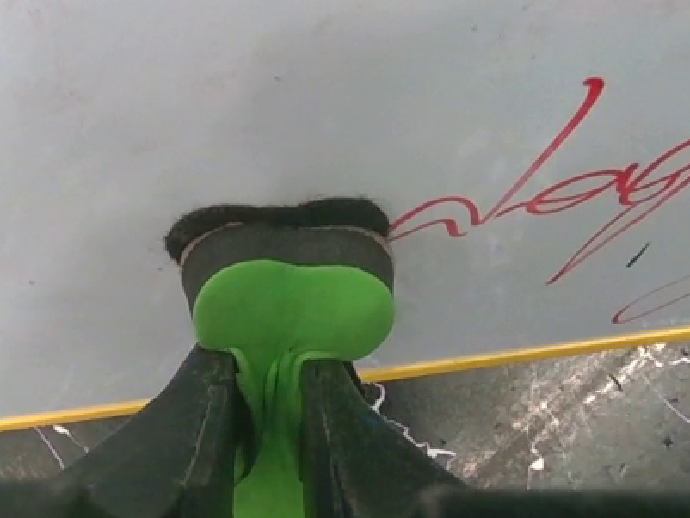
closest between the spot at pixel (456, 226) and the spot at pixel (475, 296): spot at pixel (456, 226)
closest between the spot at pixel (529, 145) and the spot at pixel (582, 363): spot at pixel (529, 145)
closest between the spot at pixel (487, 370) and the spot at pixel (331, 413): spot at pixel (331, 413)
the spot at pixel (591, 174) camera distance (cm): 12.8
